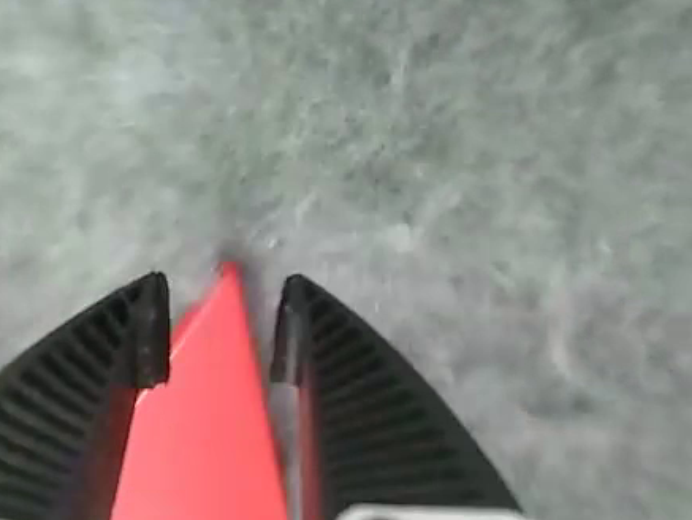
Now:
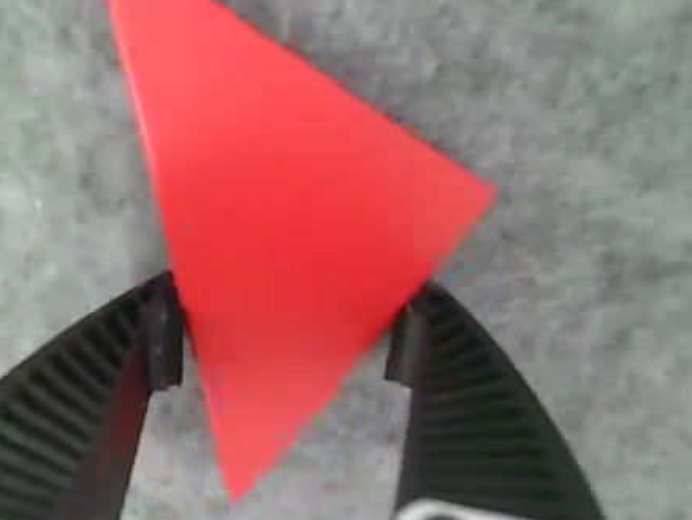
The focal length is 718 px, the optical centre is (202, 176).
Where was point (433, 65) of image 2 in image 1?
out of view
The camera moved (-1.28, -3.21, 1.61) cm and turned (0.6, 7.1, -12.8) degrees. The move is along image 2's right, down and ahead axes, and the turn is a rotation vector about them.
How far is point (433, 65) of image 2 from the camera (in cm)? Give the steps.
Match in image 1: out of view, so can't triangulate
Depth ≈ 10.7 cm
